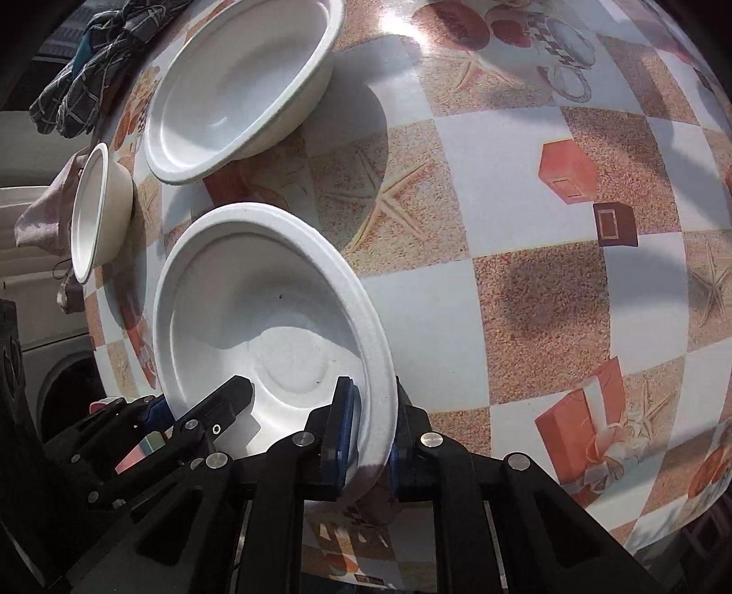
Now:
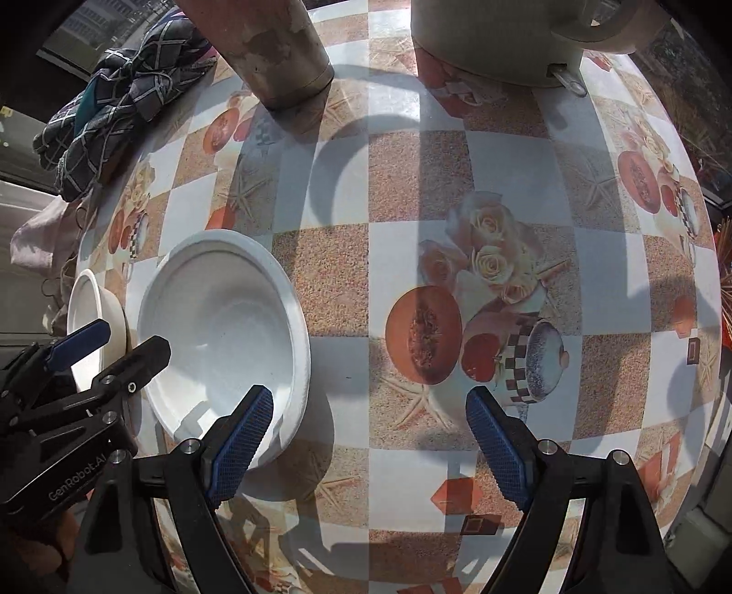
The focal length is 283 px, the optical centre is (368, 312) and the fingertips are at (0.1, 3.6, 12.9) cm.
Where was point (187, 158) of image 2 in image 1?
[191, 38]
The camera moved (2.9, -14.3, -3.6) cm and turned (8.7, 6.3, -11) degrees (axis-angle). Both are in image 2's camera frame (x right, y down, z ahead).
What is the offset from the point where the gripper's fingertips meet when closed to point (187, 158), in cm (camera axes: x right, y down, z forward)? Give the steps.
Same point in image 1: (191, 38)
Lens distortion: too large to triangulate
Depth by eye ≈ 19.6 cm
Right of the camera ≈ -17.0 cm
Down from the camera ≈ -14.5 cm
Offset = (right, down, depth) − fingertips = (-17.0, -14.5, 19.6) − (0.1, 3.6, 12.9) = (-17.1, -18.1, 6.7) cm
Between the fingers? no
